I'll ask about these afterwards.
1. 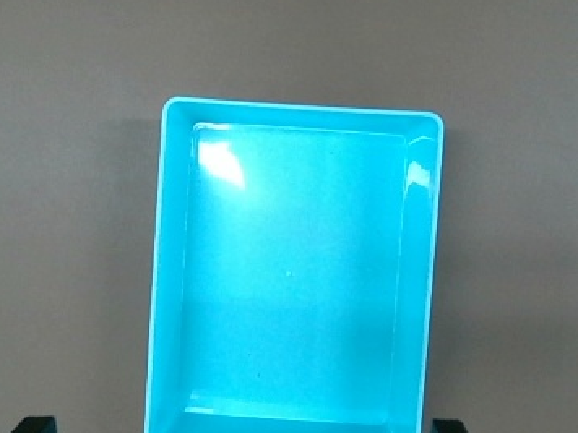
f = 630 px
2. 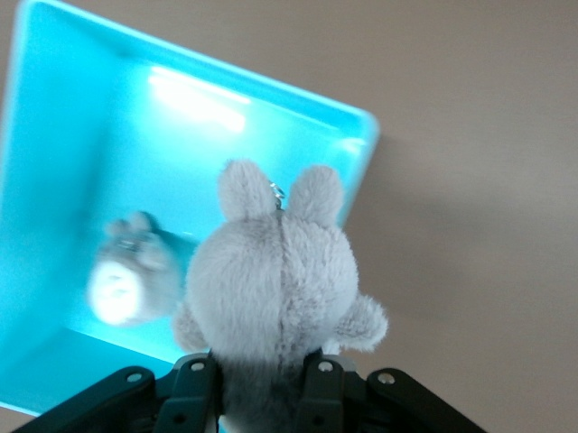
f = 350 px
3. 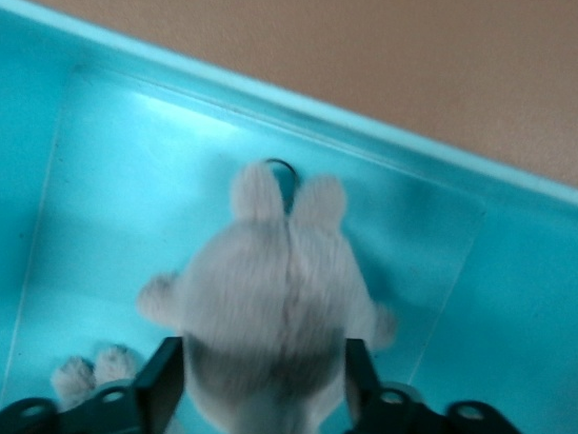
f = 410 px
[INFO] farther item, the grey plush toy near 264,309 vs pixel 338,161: pixel 338,161
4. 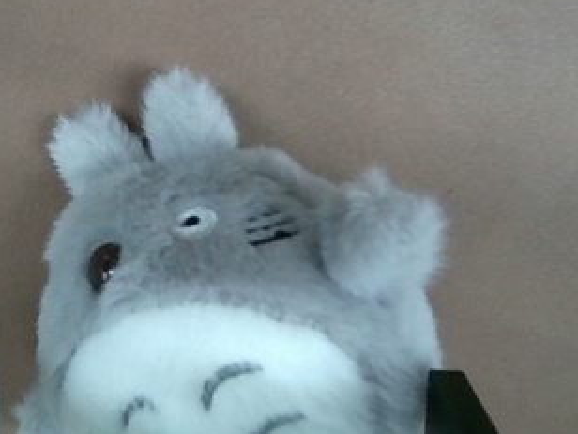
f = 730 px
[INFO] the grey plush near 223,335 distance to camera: 12.5 cm
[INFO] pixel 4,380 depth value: 19.5 cm
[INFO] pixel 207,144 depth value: 16.1 cm
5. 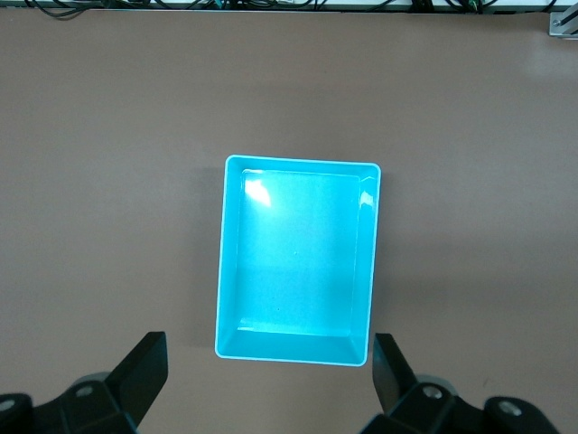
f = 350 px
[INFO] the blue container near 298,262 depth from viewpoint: 64.7 cm
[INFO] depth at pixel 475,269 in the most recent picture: 64.8 cm
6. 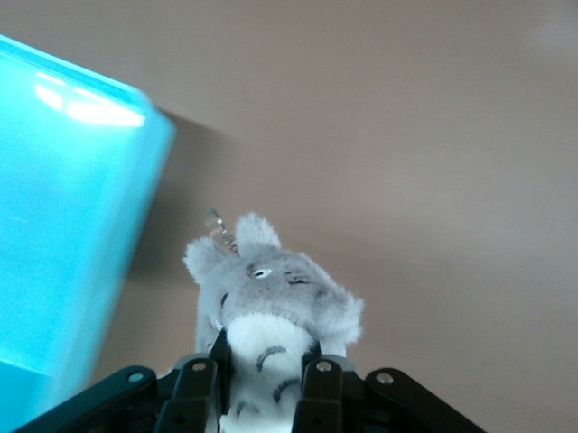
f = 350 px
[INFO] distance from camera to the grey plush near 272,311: 13.1 cm
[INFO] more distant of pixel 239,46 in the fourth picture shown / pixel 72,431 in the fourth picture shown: pixel 239,46 in the fourth picture shown
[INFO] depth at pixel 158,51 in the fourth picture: 17.9 cm
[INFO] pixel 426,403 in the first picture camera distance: 64.9 cm
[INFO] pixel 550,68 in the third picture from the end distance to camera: 20.3 cm
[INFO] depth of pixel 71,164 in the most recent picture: 34.0 cm
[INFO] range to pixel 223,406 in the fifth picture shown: 65.5 cm
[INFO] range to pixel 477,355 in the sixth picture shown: 39.0 cm
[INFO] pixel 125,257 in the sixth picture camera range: 34.9 cm
